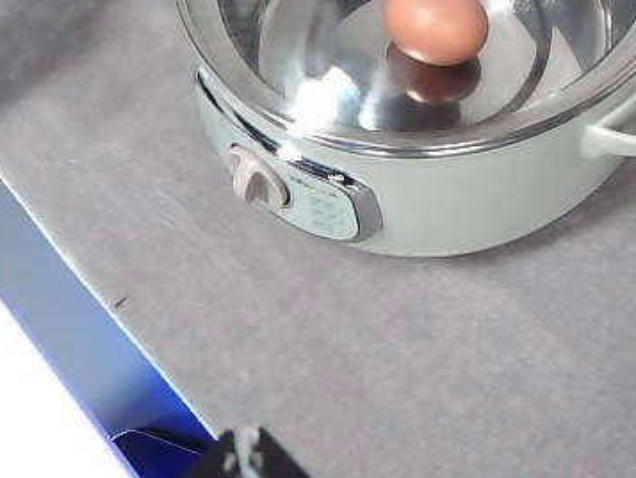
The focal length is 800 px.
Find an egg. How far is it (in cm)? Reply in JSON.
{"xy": [435, 20], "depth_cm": 42.1}
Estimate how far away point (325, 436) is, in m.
0.44
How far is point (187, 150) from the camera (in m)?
0.51
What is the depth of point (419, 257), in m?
0.46
